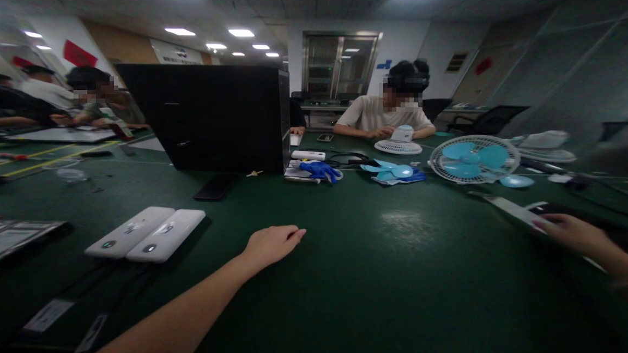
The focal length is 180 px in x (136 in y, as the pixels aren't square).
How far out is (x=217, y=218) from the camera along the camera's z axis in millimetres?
421

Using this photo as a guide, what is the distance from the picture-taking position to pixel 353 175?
648 mm

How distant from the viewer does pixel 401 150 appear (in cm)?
87.5

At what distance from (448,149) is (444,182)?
0.532ft

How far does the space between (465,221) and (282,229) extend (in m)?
0.452

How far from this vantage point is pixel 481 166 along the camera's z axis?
645 millimetres

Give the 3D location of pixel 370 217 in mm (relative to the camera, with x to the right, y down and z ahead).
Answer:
(144, 140, 464)

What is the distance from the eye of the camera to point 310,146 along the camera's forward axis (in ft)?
3.035

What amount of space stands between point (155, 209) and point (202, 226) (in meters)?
0.135

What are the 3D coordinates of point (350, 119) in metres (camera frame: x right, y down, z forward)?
(0.242, -0.519, 1.207)

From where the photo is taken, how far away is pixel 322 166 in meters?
0.610

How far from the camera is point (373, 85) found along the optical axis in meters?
5.026

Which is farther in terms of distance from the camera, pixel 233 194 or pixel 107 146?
pixel 107 146

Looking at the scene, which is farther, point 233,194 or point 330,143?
point 330,143

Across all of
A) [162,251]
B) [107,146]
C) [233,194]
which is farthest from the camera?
[107,146]

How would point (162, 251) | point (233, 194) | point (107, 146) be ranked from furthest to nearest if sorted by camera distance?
point (107, 146) → point (233, 194) → point (162, 251)

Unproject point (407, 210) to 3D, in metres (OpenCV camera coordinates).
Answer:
(0.257, 0.124, 0.502)

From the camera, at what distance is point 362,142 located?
1.037 metres

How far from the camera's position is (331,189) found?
1.861 ft

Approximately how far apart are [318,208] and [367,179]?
252mm

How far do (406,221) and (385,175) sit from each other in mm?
240

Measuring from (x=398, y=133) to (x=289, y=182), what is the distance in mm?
655
